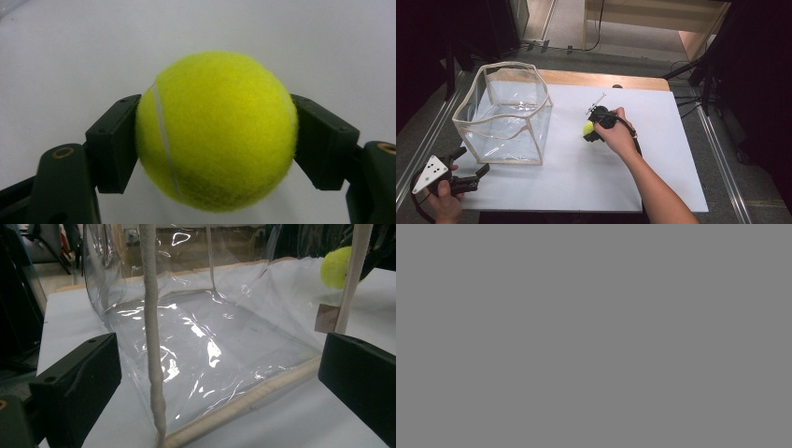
How distant is the yellow-green tennis ball at (216, 130) from pixel (344, 172), in centimetres?
5.1
For this image, determine the depth of the yellow-green tennis ball at (216, 130). Report lengths in centimetres.
6.8
camera to pixel (101, 168) distance pls
Report lengths in centimetres.
7.2
What is the true 3D distance from pixel (151, 152) to pixel (190, 160), in centimetres?
1.7
how far between pixel (226, 22) and pixel (307, 56)
Report lengths in centimetres.
6.7
From the camera's point of view, is pixel (344, 172) or pixel (307, 56) farther away?
pixel (307, 56)
What's nearer the camera in this picture, pixel (151, 152) or pixel (136, 215)?
pixel (151, 152)
